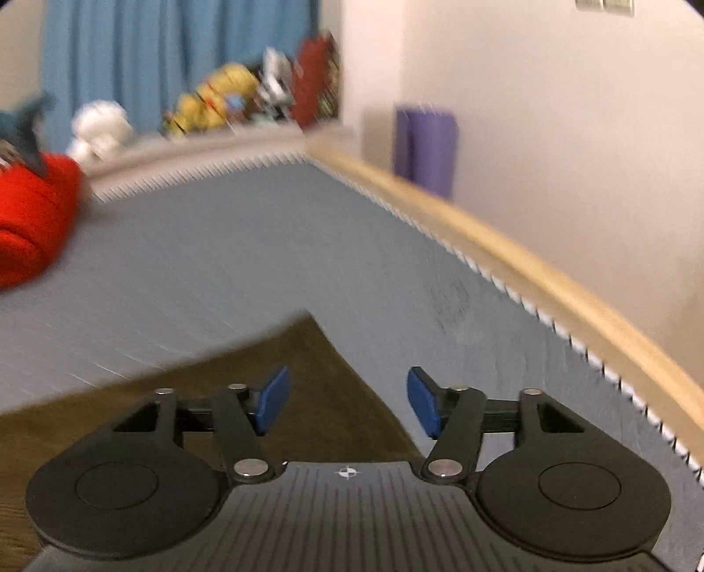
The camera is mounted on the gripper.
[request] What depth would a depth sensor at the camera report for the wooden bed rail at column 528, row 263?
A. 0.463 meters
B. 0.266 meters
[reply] A. 0.463 meters
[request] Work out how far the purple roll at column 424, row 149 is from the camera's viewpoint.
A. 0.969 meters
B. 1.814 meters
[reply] A. 0.969 meters
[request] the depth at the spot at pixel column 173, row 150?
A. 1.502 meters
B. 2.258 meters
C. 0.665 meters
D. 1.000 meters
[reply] D. 1.000 meters
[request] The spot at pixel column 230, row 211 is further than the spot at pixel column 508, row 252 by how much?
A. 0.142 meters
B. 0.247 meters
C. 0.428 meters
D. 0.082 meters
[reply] B. 0.247 meters
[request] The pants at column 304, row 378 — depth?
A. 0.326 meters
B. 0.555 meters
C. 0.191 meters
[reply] A. 0.326 meters
